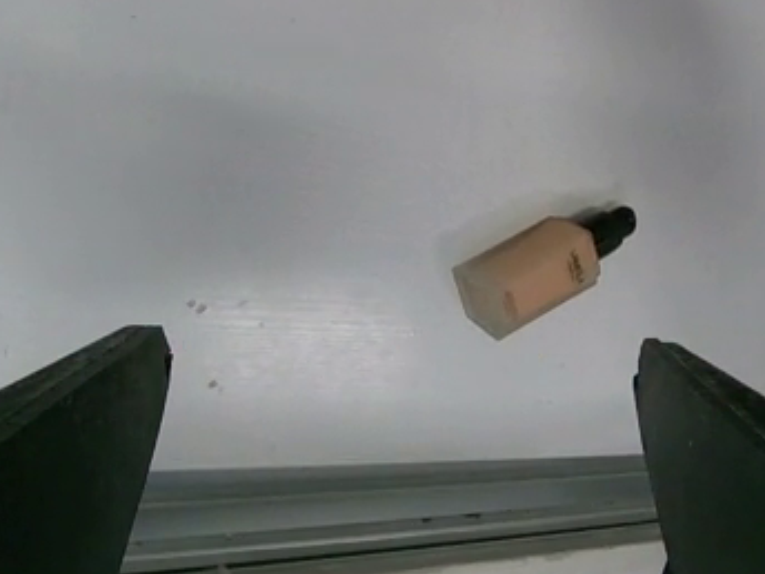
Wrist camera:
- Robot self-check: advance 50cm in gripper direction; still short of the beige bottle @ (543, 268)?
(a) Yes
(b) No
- (b)
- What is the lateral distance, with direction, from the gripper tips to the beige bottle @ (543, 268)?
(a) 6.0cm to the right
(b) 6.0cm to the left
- (a)
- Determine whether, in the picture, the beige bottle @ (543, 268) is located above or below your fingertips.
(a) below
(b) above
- (b)
